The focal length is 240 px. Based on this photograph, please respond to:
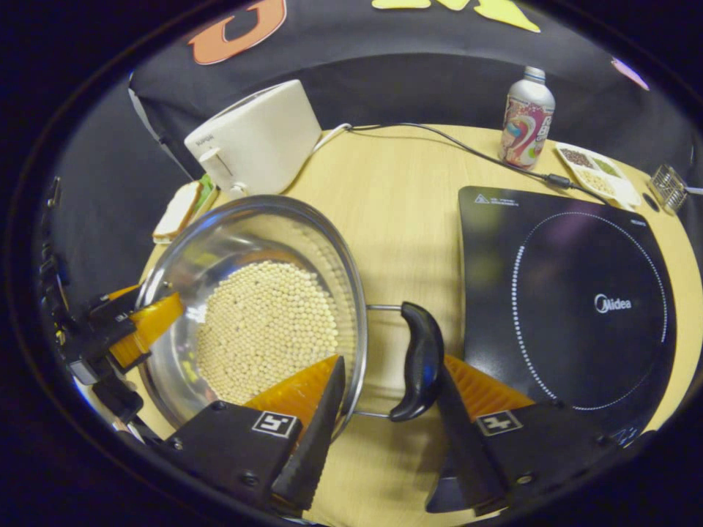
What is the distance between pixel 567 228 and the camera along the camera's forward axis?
146 millimetres

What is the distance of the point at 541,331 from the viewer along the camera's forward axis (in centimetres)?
11.6

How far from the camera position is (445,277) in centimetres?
20.8

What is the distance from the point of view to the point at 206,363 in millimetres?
205

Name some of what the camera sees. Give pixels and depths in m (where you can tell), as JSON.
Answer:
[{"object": "pot", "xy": [243, 241], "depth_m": 0.222}, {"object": "black induction cooktop", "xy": [573, 293], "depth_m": 0.118}, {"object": "wire holder", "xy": [668, 187]}, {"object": "drink bottle", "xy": [527, 117], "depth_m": 0.176}, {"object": "snack dish", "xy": [594, 172]}]

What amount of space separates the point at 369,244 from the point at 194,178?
0.484 meters

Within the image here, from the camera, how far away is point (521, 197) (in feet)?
0.582

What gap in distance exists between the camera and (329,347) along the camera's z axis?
0.581 feet

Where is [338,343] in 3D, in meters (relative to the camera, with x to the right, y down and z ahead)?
(-0.011, 0.070, 0.175)

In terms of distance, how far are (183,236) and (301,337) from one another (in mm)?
172

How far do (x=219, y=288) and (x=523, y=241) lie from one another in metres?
0.312

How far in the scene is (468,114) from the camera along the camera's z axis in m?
0.390

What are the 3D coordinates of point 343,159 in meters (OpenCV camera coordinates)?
(-0.019, -0.195, 0.358)

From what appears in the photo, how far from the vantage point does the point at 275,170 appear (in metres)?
0.294

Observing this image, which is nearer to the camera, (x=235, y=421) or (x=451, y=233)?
(x=235, y=421)

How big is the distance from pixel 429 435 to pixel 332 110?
0.657 metres

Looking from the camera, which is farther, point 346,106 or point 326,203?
point 346,106

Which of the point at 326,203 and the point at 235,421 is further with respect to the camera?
the point at 326,203
